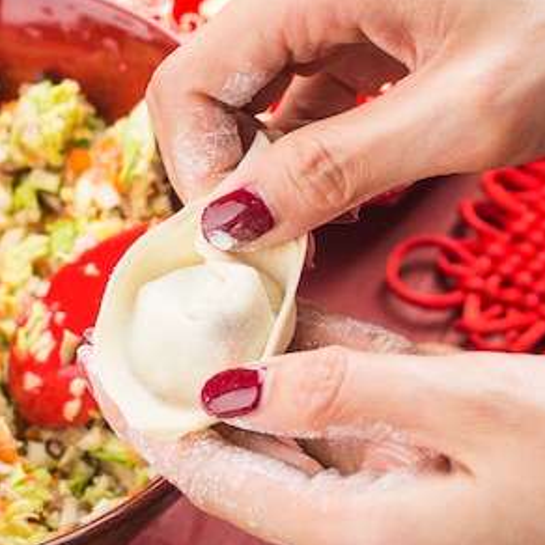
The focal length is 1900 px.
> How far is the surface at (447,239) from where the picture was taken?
65.1 centimeters
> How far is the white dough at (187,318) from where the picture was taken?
47.1 centimeters
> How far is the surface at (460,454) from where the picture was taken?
42.0 centimeters
